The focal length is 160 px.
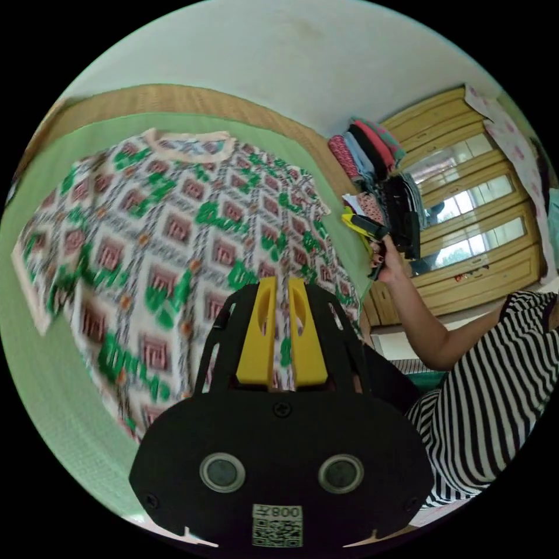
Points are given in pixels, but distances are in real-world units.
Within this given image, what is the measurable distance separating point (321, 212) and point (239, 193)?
0.878ft

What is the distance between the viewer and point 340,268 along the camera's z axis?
45.3 centimetres

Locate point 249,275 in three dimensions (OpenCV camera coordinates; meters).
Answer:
(-0.050, -0.008, 0.276)

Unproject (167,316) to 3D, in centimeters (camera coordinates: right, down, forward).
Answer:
(-14.7, 4.6, 18.4)

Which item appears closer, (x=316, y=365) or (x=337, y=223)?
(x=316, y=365)

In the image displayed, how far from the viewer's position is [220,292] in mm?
237

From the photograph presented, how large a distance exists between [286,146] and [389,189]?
2.369 feet

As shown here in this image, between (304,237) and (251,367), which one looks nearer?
(251,367)

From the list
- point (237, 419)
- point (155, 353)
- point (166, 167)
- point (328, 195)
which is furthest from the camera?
point (328, 195)

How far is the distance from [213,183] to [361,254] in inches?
21.64

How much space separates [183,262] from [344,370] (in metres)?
0.236

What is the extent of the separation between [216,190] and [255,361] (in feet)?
1.035

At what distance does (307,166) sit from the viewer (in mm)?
533

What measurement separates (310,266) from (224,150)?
0.352 meters

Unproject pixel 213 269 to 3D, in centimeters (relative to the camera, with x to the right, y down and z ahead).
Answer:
(-10.1, -1.5, 24.0)

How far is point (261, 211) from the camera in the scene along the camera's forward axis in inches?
13.20

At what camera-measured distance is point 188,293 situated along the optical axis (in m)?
0.209

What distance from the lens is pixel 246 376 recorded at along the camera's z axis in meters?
0.061

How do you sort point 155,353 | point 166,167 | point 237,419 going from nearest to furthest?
point 237,419 → point 155,353 → point 166,167

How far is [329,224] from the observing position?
0.491 m

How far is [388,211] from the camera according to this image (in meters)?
0.769

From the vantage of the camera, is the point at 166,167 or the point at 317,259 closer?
the point at 166,167

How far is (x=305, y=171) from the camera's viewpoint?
0.498 metres
